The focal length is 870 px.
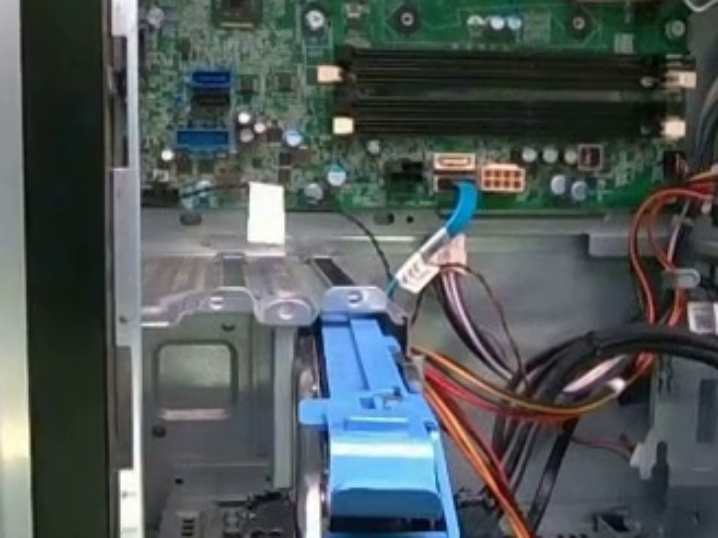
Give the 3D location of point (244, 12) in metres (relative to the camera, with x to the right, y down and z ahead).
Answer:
(-0.047, -0.106, 0.349)

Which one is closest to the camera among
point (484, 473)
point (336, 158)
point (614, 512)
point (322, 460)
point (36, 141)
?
point (322, 460)

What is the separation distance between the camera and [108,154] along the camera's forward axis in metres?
0.202

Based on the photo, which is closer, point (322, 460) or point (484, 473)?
point (322, 460)

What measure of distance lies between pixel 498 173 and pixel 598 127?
1.99 inches

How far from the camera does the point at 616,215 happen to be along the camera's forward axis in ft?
1.304

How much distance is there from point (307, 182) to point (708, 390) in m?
0.182

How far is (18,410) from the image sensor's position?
37.5 cm

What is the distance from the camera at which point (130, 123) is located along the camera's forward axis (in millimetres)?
205

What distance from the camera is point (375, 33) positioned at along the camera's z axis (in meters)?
0.359

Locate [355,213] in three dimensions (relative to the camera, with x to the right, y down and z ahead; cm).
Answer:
(-0.2, -2.4, 36.9)

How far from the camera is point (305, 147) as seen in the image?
360mm

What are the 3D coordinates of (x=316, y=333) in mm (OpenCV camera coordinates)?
(-12, 17, 230)

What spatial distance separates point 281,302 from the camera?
0.747 ft

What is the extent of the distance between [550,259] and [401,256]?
0.231ft

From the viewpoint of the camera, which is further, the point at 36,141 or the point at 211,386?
the point at 211,386

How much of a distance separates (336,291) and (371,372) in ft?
0.186

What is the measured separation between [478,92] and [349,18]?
63 millimetres

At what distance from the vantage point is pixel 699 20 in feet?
1.287

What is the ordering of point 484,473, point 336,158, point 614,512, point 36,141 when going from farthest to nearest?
point 614,512 > point 336,158 > point 484,473 > point 36,141

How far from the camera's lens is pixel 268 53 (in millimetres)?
353

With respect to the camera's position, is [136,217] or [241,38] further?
[241,38]

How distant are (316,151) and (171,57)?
0.233 feet
